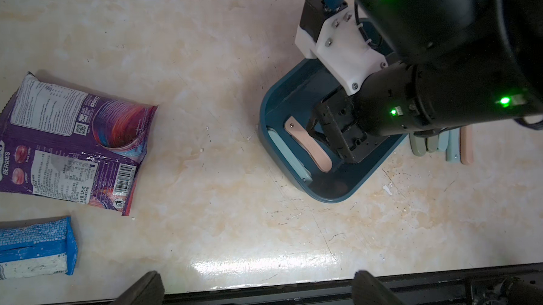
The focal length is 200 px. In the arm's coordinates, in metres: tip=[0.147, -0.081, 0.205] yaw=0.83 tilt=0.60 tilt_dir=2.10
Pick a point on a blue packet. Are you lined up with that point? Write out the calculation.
Blue packet: pixel (17, 255)
Spot straight below the gripper: (226, 224)
Error right in the picture: about -0.226 m
Error up in the picture: about -0.021 m
Picture right, in the arm's axes = (cos(yaw), sin(yaw)) = (cos(0.83), sin(0.83)) = (0.675, 0.738)
Picture up, in the arm's axes = (-sin(yaw), cos(yaw)) = (-0.738, 0.675)
Move = error right * picture right + error up * picture up = -0.226 * (0.675, 0.738) + (-0.021) * (-0.738, 0.675) = (-0.137, -0.181) m
Goal = tip + move = (0.147, -0.081) + (-0.137, -0.181) = (0.010, -0.262) m
Distance to move = sqrt((-0.137)^2 + (-0.181)^2) = 0.227 m
Lined up (within 0.02 m)? 0.227 >= 0.02, so no
